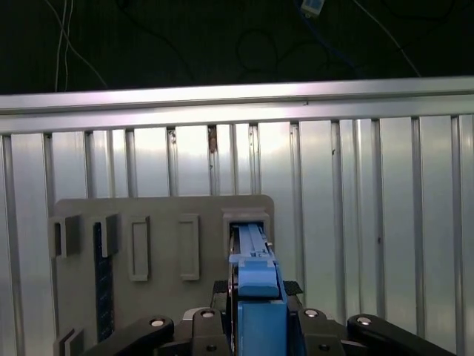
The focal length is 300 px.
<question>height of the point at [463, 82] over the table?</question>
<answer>around 0.0 centimeters</answer>
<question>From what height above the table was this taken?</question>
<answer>around 28.5 centimeters</answer>
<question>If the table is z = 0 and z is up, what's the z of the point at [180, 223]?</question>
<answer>around 1.6 centimeters</answer>
